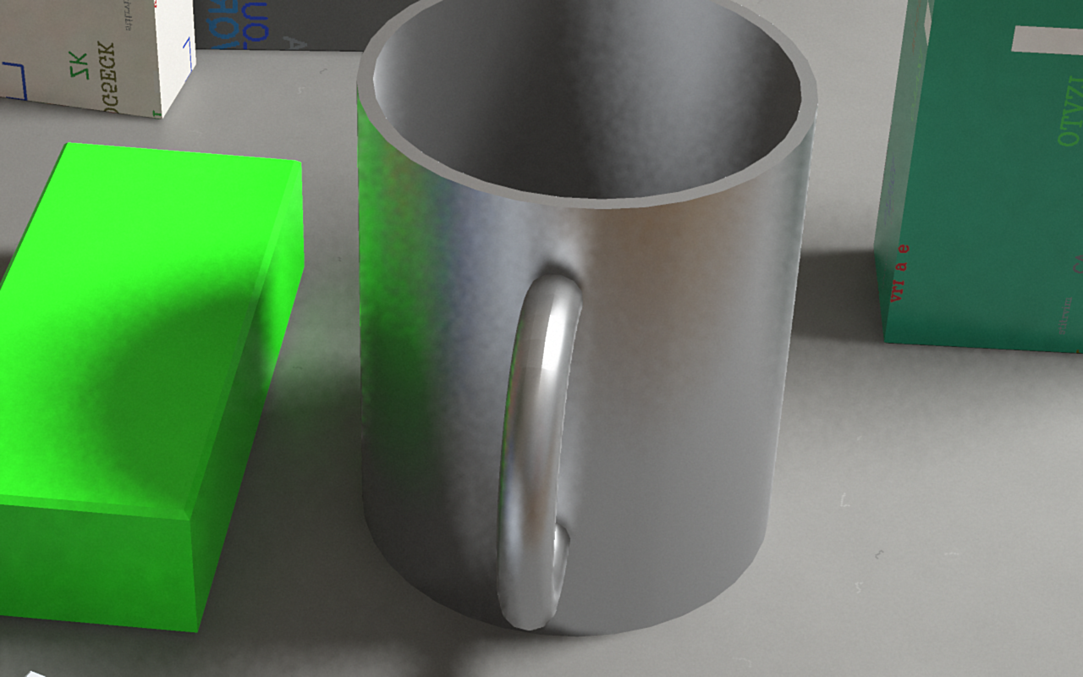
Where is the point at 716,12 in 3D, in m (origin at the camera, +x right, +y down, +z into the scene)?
(0.034, -0.063, 0.475)

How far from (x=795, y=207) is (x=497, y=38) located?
0.08m

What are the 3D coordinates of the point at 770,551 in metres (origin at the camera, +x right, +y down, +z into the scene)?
(0.046, 0.043, 0.497)

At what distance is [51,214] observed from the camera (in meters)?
0.53

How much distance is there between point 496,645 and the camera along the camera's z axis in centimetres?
47.3

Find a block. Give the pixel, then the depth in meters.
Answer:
(138, 376), 0.486 meters

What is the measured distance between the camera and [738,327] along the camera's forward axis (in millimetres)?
444

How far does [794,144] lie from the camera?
434mm

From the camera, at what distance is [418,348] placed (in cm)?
44.9

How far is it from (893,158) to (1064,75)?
0.06m

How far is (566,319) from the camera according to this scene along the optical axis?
0.41m

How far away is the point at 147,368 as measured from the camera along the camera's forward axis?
488 mm

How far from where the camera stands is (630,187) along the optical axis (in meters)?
0.51

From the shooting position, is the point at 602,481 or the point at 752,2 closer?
the point at 602,481

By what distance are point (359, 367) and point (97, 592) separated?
0.10 m

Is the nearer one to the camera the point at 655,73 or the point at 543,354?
the point at 543,354

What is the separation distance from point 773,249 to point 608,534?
6.3cm

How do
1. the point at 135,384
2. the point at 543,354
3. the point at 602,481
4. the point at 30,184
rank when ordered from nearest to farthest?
the point at 543,354 → the point at 602,481 → the point at 135,384 → the point at 30,184
